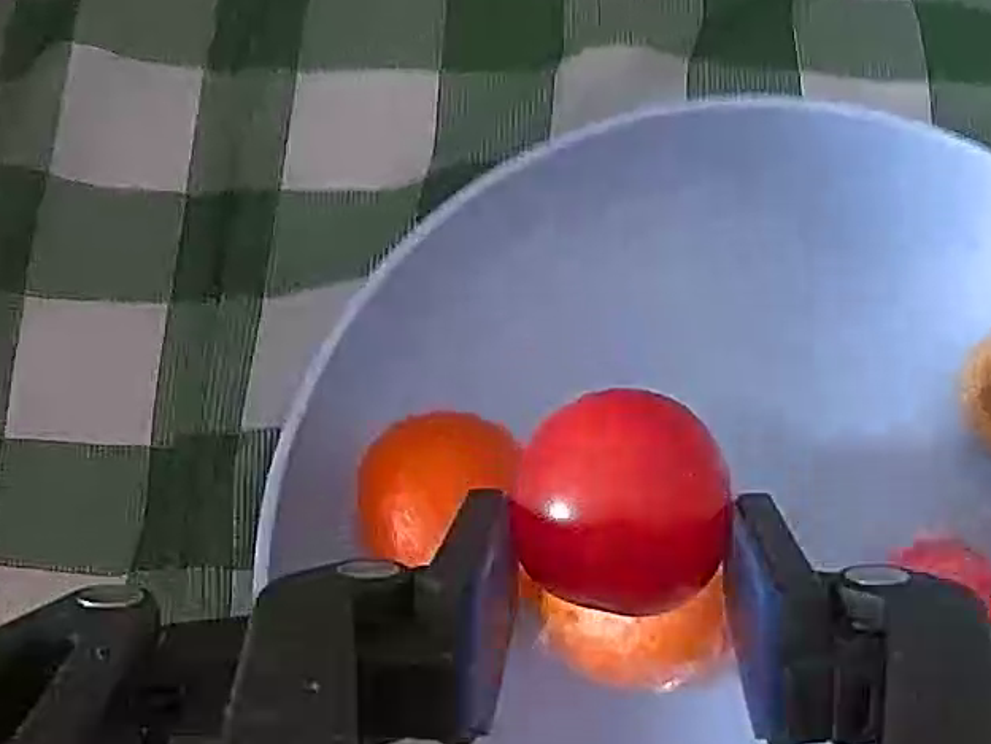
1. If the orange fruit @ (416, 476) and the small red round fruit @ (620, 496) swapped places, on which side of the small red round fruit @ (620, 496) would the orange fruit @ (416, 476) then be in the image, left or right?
right
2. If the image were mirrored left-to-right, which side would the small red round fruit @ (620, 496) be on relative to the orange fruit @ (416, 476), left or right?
left
